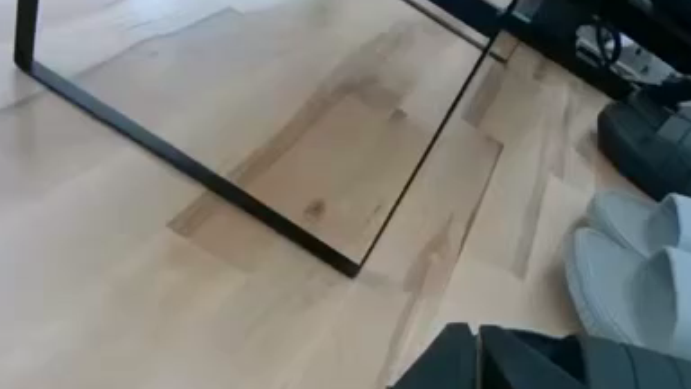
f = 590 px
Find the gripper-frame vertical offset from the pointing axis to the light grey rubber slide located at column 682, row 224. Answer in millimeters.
71 down
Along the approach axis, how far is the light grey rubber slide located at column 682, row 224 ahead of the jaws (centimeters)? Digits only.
30.0
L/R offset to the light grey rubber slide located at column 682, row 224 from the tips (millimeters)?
175 right
